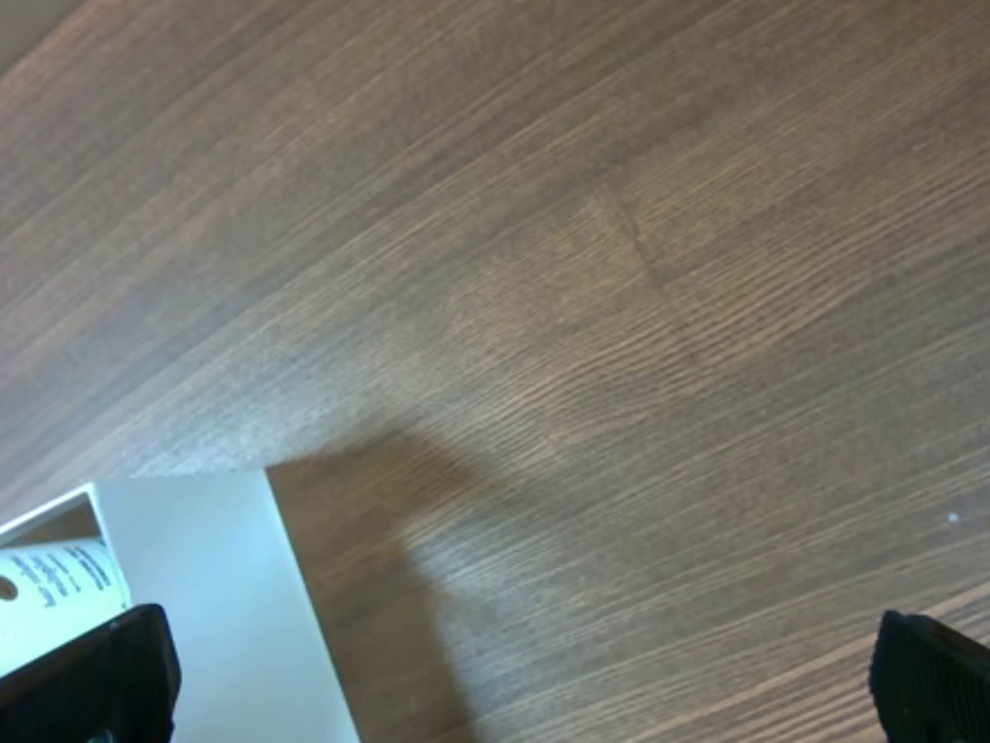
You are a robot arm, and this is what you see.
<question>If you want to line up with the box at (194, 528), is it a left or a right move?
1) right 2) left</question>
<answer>2) left</answer>
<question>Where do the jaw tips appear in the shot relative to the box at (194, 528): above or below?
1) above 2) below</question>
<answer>2) below</answer>
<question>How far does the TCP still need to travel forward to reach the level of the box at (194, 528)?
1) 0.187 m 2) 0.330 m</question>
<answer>1) 0.187 m</answer>
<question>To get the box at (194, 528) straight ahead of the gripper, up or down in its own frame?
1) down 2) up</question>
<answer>1) down</answer>
